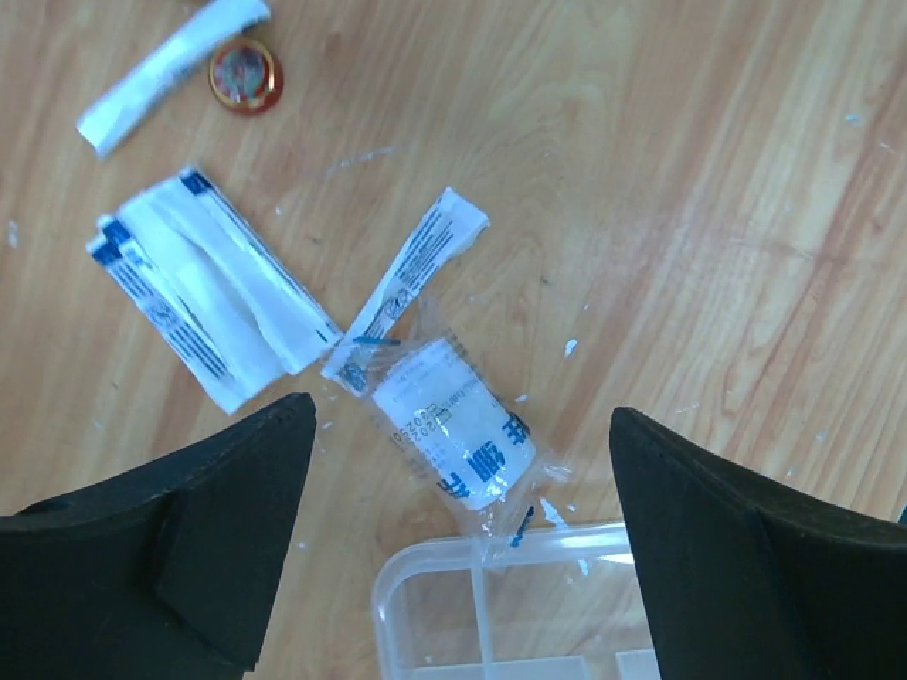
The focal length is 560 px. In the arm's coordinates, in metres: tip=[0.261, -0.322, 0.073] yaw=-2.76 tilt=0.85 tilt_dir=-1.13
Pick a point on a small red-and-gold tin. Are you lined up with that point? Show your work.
Small red-and-gold tin: at (244, 70)
Where the gripper would land if lowered vertically: (468, 399)
Gap right in the picture: about -0.083 m
Gap up in the picture: about 0.114 m
Picture right, in the arm's axes = (cos(yaw), sin(yaw)) = (cos(-2.76), sin(-2.76)) = (-0.928, -0.372)
Picture up, in the arm's axes = (-sin(yaw), cos(yaw)) = (0.372, -0.928)
Move = gap right * picture right + gap up * picture up = -0.083 * (-0.928, -0.372) + 0.114 * (0.372, -0.928) = (0.119, -0.075) m
New position = tip + move = (0.261, -0.322) + (0.119, -0.075) = (0.380, -0.397) m
Distance to move = sqrt(0.119^2 + (-0.075)^2) = 0.141 m
Lined up (within 0.02 m)? 0.141 >= 0.02, so no
